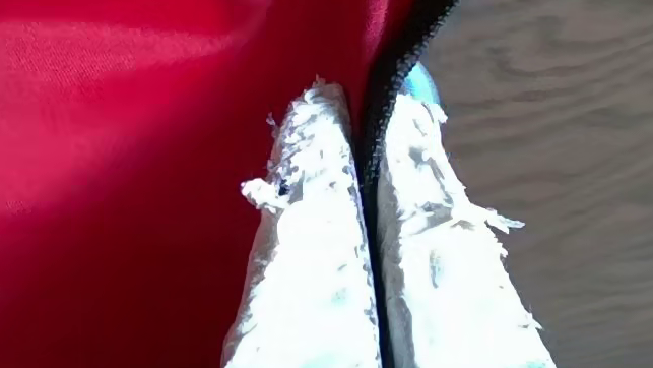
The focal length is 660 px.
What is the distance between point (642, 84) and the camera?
23.1 cm

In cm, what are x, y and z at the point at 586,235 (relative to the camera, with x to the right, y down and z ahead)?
(11.1, 2.2, 28.6)

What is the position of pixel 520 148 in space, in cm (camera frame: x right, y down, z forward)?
(7.3, -1.3, 25.0)

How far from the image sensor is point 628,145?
0.251 m

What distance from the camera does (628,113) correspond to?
240 mm

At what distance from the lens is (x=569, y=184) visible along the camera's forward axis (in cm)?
26.4

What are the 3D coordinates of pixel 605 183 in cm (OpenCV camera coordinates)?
(11.1, 0.0, 26.4)

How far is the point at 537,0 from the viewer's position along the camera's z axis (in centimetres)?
20.6

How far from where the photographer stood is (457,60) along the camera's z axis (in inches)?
8.72

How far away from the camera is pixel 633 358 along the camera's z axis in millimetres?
357

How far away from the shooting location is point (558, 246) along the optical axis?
0.290 metres

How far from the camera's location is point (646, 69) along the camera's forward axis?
0.226 metres

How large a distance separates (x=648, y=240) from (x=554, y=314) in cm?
6.1

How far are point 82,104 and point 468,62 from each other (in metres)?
0.126
